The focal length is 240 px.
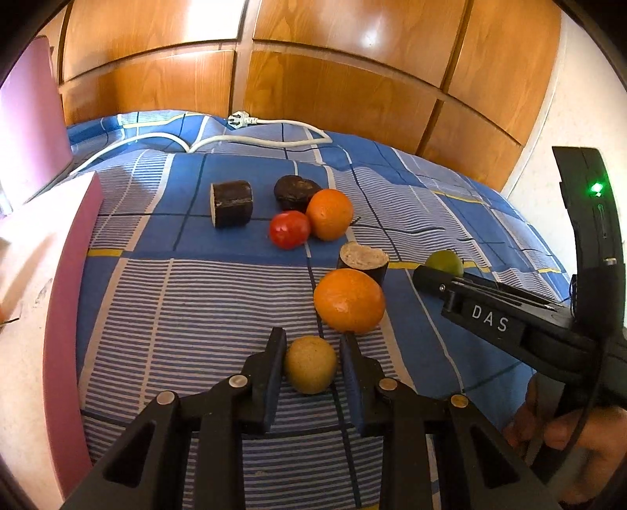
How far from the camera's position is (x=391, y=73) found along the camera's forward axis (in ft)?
0.985

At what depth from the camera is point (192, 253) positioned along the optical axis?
145 millimetres

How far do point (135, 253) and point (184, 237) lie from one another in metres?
0.038

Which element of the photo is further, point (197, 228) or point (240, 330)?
point (197, 228)

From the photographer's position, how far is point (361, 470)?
78 millimetres

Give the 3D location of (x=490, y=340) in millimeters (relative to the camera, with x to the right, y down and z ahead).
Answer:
(72, 27, 74)

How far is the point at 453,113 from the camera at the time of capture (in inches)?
14.17

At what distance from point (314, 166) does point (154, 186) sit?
17.1cm

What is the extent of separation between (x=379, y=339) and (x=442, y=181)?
351 millimetres

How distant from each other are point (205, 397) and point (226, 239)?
115 millimetres

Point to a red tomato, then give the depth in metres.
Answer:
(289, 228), 0.155 metres

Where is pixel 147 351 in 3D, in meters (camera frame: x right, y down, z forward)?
(-0.081, 0.038, 0.094)

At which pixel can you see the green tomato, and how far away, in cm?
(445, 263), 15.7 cm

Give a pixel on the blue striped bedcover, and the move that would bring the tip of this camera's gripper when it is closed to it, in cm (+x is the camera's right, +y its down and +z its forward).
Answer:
(188,298), offset (-6.8, -2.1, -0.9)

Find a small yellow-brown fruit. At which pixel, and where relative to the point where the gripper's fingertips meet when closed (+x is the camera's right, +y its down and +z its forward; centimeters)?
(310, 364), offset (0.0, 0.4, -3.3)

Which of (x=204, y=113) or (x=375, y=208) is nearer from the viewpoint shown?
(x=375, y=208)

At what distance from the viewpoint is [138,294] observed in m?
0.114

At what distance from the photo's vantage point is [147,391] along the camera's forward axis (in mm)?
81

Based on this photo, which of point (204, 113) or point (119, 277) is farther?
point (204, 113)

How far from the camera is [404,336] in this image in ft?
0.443

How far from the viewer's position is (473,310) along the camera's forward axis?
8.6cm

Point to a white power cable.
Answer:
(255,141)
